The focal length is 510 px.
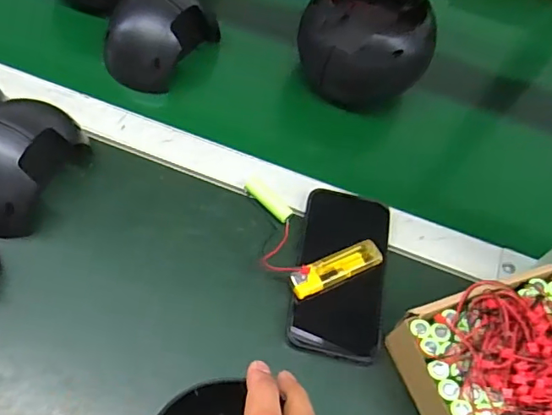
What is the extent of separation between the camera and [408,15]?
20.23 inches

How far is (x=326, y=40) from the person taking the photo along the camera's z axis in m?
0.501

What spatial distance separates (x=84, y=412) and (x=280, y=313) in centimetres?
16.3

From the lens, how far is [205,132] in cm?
62.5

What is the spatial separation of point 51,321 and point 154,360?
8.8cm

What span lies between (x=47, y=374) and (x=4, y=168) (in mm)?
165

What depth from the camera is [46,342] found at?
0.375m

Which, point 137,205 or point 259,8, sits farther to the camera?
point 259,8

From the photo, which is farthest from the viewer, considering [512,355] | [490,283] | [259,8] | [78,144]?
[259,8]

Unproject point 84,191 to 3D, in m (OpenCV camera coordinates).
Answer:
(-0.170, -0.014, 0.436)

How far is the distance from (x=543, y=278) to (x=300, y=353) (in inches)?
7.55

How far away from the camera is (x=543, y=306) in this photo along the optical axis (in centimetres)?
38.7

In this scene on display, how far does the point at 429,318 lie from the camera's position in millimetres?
377

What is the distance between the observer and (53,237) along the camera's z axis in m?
0.410

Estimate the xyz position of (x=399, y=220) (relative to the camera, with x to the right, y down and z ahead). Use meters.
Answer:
(0.108, 0.012, 0.475)

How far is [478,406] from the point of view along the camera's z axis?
0.351 metres

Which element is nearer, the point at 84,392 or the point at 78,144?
the point at 84,392

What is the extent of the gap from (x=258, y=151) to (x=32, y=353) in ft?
1.196

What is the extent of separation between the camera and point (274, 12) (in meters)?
0.771

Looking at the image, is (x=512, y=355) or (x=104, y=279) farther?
(x=104, y=279)

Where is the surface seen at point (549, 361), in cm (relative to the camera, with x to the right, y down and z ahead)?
(17.6, 10.1, 35.6)

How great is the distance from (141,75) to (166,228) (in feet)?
0.587

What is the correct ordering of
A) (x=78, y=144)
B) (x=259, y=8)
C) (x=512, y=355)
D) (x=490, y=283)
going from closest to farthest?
1. (x=512, y=355)
2. (x=490, y=283)
3. (x=78, y=144)
4. (x=259, y=8)
